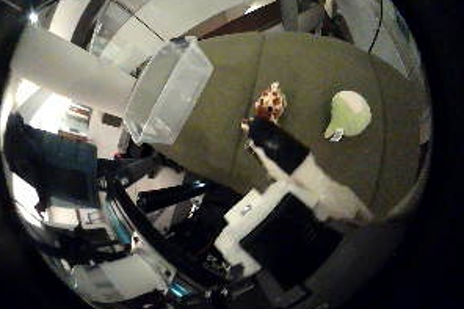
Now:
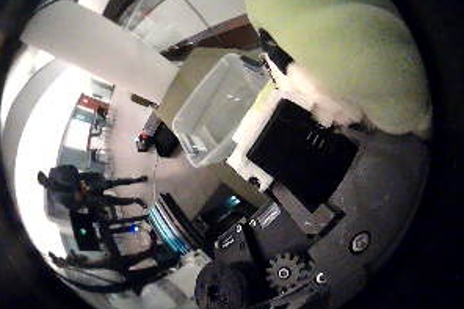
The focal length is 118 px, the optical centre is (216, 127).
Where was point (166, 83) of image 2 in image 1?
[128, 95]
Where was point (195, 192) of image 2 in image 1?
hidden
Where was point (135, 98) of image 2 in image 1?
[106, 118]
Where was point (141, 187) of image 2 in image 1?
hidden
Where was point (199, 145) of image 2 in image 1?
[149, 131]
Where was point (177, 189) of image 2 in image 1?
hidden
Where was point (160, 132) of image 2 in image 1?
[132, 147]
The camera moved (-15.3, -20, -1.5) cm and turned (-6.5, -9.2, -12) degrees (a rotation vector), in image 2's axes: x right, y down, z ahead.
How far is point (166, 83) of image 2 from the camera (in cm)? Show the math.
Match in image 1: (128, 95)
Lens distortion: too large to triangulate
Depth by eye ≈ 124.3 cm
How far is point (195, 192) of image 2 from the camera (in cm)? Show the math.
Match in image 1: hidden, so can't triangulate
Depth by eye ≈ 127.4 cm
